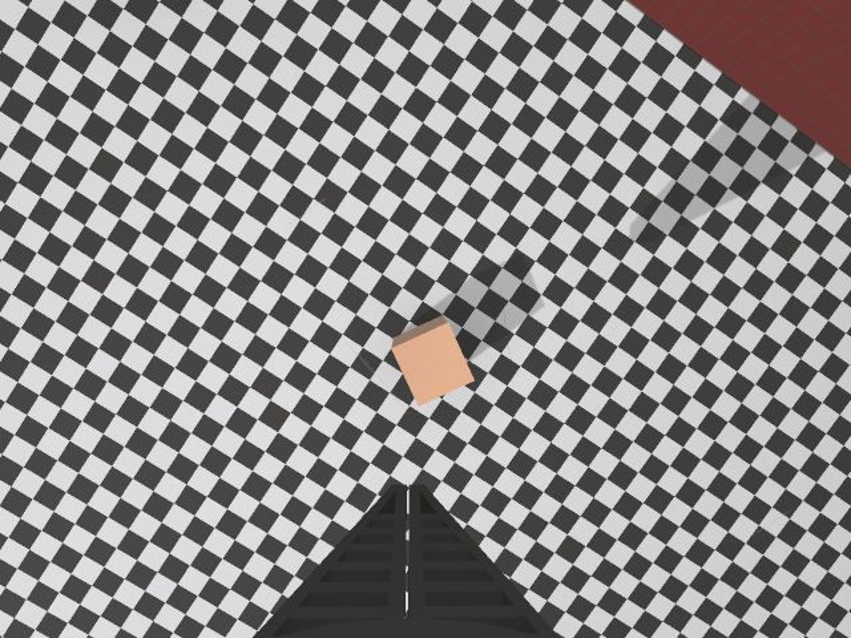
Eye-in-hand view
wrist-cam fingertip alignment to the block (inches)	right by 0.4 / up by 1.0
TCP aim correction toward pixel (x=539, y=503) (inches)	right by 2.5 / down by 2.0
pixel (x=450, y=210) lateral offset relative to the gripper (inches)	right by 0.8
pixel (x=529, y=464) distance (gripper tips) (inches)	4.6
